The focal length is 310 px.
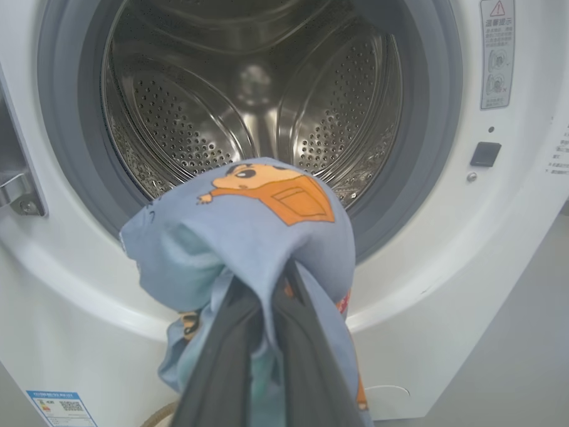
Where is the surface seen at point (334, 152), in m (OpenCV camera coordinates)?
(0.087, -0.108, 0.546)

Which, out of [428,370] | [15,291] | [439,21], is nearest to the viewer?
[439,21]

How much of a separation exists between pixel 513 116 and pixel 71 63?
1.064ft

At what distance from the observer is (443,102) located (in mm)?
230

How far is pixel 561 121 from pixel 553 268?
0.834m

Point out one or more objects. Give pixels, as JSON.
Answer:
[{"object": "light blue cartoon-print garment", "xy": [243, 230]}]

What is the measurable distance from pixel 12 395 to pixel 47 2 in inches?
22.99

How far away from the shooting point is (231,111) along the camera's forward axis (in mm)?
499

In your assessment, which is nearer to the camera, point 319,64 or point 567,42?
point 567,42

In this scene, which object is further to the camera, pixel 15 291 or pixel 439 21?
pixel 15 291

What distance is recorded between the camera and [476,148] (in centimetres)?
25.6

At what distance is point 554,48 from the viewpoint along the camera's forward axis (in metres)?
0.209

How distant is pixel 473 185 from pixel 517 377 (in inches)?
20.12

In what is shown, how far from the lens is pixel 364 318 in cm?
34.3

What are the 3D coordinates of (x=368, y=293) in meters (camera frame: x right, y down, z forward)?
(0.088, 0.085, 0.335)

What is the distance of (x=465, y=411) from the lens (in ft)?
1.692

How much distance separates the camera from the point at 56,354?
1.053 feet

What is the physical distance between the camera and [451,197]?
0.280m
